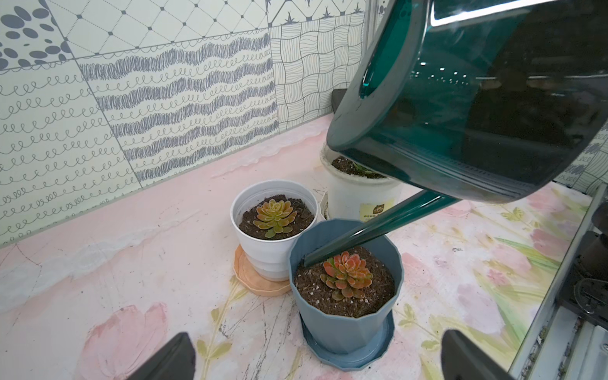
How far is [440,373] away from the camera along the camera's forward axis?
0.32 metres

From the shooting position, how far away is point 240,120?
75.6 centimetres

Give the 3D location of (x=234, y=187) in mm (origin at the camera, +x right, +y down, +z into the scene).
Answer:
(-165, -5, 632)

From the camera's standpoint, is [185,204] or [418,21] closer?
[418,21]

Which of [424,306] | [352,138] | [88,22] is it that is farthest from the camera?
[88,22]

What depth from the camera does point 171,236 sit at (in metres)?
0.53

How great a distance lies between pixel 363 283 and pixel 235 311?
21.1cm

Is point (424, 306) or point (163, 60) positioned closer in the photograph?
point (424, 306)

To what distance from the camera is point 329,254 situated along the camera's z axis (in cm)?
31.6

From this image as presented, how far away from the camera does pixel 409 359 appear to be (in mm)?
335

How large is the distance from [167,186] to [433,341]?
0.62 metres

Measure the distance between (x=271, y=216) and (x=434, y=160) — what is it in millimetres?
257

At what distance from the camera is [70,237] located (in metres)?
0.53

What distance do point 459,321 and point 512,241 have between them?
0.21 m

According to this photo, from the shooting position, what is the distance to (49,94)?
499 mm

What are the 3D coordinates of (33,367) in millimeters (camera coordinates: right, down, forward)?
(-361, 224, 361)

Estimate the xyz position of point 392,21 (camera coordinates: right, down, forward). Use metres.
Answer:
(0.060, -0.107, 0.177)

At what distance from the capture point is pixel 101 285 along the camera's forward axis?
0.45 metres

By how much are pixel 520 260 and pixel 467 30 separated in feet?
1.51

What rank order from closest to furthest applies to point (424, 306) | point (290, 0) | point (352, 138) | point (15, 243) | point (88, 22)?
point (352, 138)
point (424, 306)
point (88, 22)
point (15, 243)
point (290, 0)

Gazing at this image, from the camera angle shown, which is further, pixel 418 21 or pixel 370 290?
pixel 370 290

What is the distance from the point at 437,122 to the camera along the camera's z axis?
157 millimetres

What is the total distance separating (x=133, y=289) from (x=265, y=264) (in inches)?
9.37
